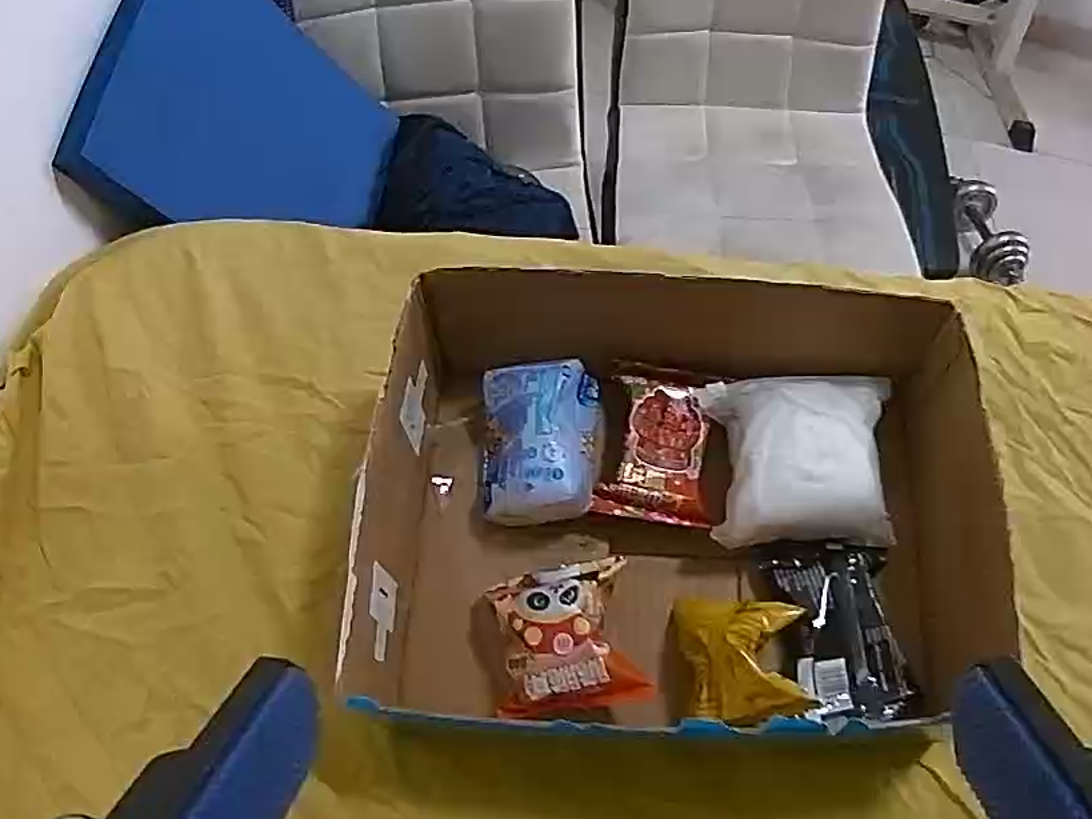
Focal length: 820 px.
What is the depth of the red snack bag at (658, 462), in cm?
53.9
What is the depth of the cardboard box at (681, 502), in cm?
48.6
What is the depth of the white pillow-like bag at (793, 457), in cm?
51.8
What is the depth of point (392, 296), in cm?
59.3
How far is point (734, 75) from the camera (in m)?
1.178
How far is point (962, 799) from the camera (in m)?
0.433
